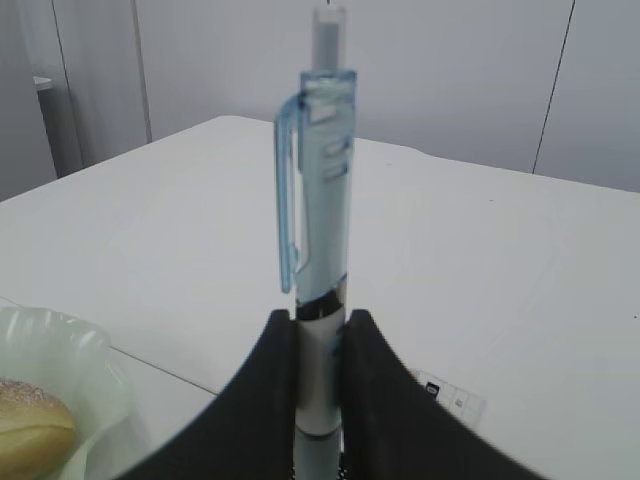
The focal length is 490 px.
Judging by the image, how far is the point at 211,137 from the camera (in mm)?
899

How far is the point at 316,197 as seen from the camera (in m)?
0.10

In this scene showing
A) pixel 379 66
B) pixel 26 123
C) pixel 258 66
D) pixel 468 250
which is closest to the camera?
pixel 468 250

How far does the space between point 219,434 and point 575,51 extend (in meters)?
0.87

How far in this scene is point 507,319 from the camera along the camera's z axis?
1.472ft

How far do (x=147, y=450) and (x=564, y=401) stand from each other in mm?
296

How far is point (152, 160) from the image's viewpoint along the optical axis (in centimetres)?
79.1

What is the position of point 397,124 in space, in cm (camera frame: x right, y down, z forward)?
(14.5, -18.5, 94.1)

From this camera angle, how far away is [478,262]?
0.53 meters

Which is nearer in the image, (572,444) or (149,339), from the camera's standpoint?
(572,444)

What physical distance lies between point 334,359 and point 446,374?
30.3cm

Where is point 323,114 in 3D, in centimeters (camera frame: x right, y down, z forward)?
(0.0, -2.0, 9.1)

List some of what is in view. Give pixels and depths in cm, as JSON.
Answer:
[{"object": "bread", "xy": [32, 429], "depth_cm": 27.5}, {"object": "blue pen", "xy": [322, 230], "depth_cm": 10.1}]

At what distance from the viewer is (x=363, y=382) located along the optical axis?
3.33 inches

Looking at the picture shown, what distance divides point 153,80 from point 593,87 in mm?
908

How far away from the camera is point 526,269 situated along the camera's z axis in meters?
0.52

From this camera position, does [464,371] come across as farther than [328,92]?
Yes

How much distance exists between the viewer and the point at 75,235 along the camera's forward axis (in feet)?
1.87
